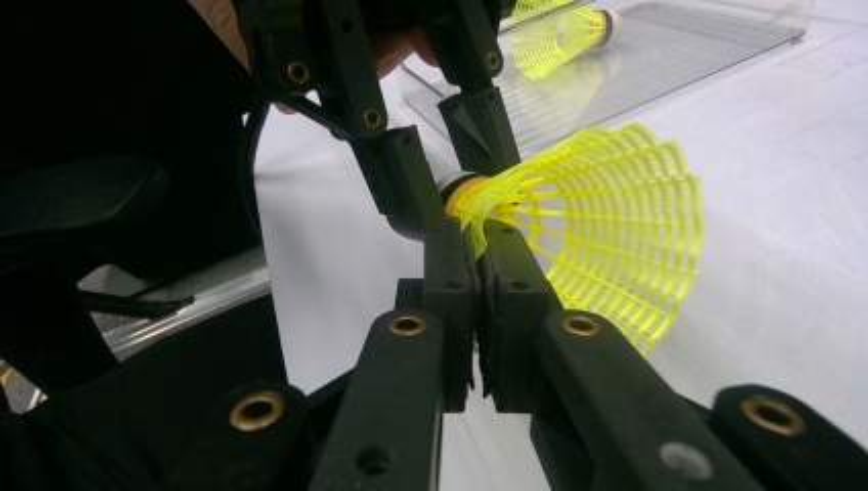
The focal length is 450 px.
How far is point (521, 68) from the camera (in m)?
0.34
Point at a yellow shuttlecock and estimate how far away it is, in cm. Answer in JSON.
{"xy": [566, 31], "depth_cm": 31.4}
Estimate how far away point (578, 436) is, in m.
0.06
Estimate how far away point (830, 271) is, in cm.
16.6
